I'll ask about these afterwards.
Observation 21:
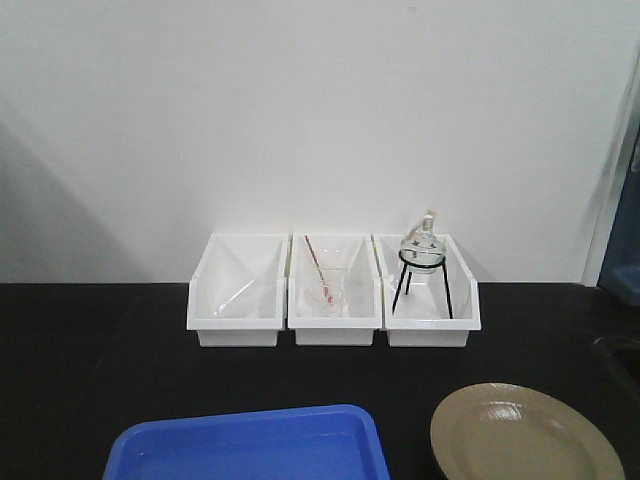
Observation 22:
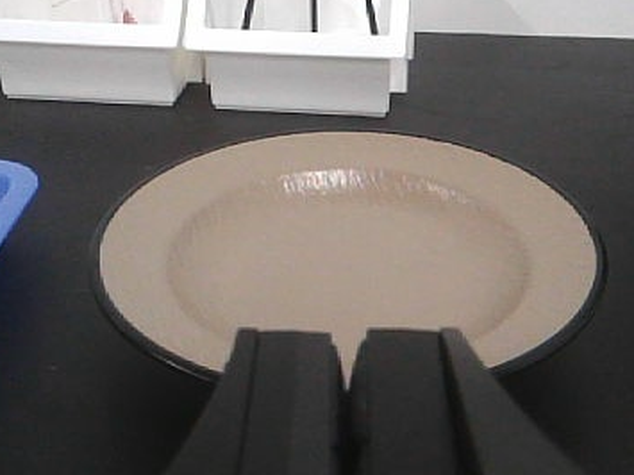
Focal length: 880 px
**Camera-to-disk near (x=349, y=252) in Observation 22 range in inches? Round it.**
The disk near (x=349, y=252) in Observation 22 sits 17 inches from the camera.

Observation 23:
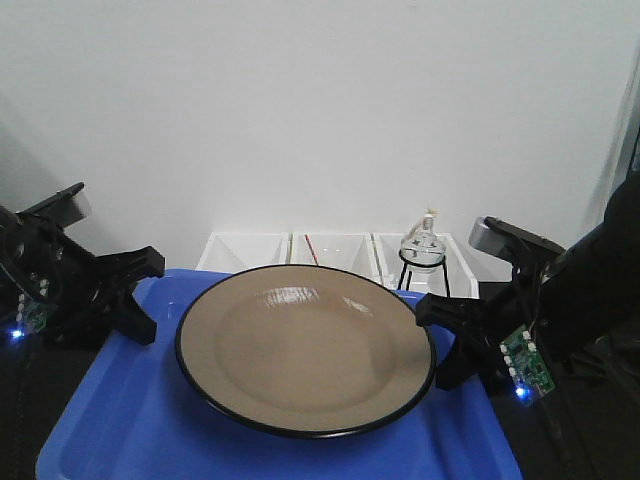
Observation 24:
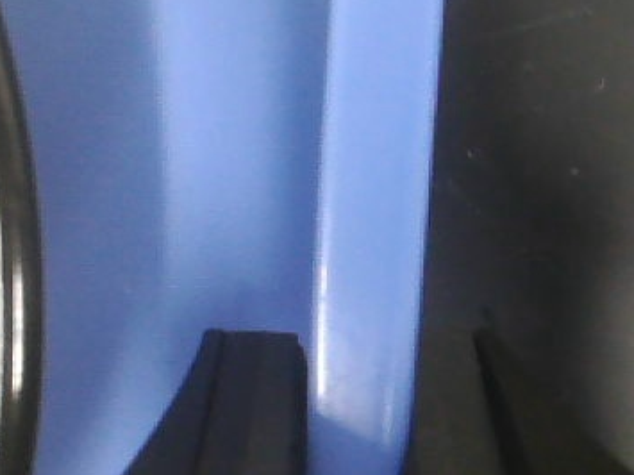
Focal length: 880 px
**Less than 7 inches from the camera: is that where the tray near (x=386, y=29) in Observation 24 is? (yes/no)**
yes

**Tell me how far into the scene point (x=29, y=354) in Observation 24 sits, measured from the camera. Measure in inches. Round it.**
The distance between the lens and point (x=29, y=354) in Observation 24 is 4 inches.

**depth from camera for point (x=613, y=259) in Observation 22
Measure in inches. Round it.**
Relative to the camera, point (x=613, y=259) in Observation 22 sits at a depth of 18 inches.

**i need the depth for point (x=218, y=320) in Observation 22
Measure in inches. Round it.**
The distance from the camera to point (x=218, y=320) in Observation 22 is 15 inches.

